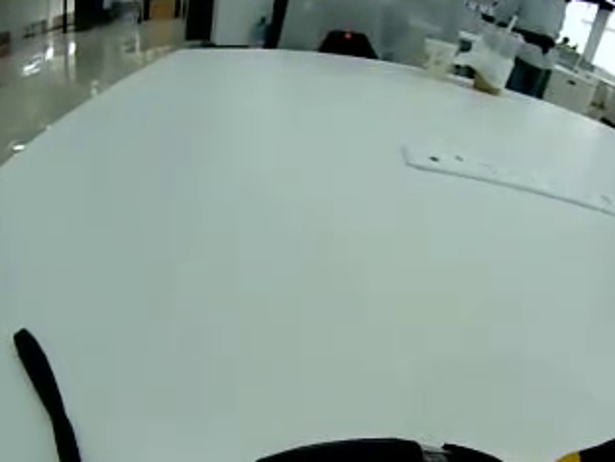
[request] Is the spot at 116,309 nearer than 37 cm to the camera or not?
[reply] Yes.
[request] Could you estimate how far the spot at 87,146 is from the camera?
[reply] Along the camera's viewing axis, the spot at 87,146 is 42 cm out.
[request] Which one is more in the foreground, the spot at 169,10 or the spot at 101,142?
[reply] The spot at 169,10 and the spot at 101,142 differ in depth, and the closer of them is the spot at 101,142.
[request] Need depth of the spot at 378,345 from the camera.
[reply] The spot at 378,345 is at a depth of 21 cm.
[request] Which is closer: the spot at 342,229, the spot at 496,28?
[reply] The spot at 342,229 and the spot at 496,28 differ in depth, and the closer of them is the spot at 342,229.
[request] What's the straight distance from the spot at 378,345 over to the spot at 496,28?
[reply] A straight line from the spot at 378,345 to the spot at 496,28 would be 85 cm long.
